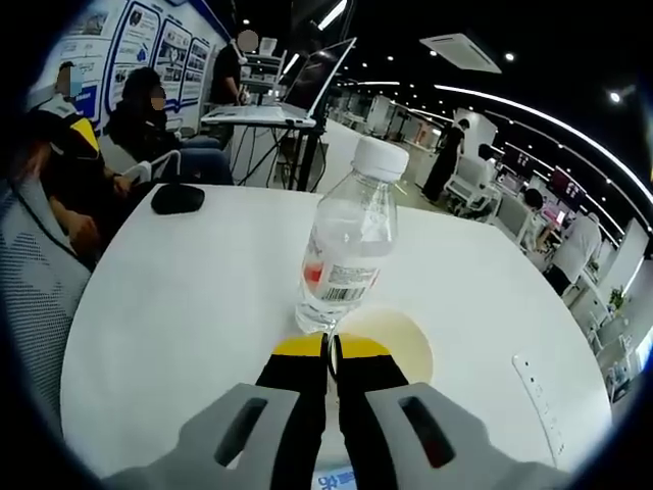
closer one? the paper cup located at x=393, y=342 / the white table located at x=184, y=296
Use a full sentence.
Of the white table located at x=184, y=296 and the paper cup located at x=393, y=342, the one nearer the lens is the paper cup.
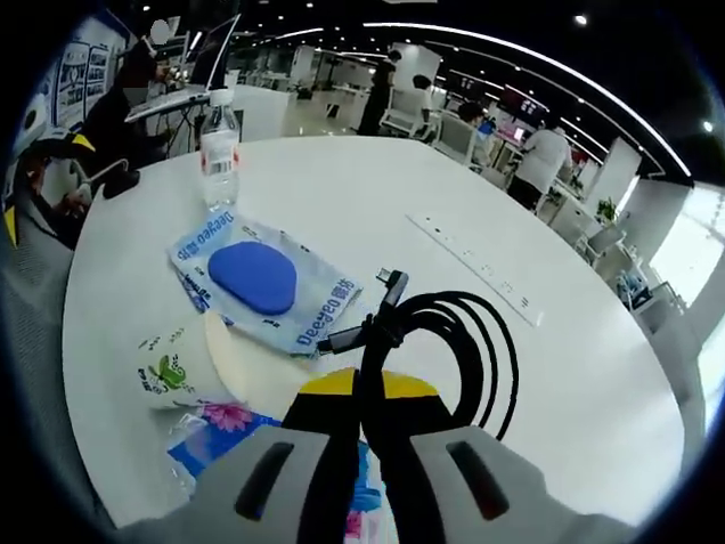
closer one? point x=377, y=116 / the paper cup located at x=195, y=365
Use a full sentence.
Of the paper cup located at x=195, y=365 and point x=377, y=116, the one nearer the lens is the paper cup located at x=195, y=365.
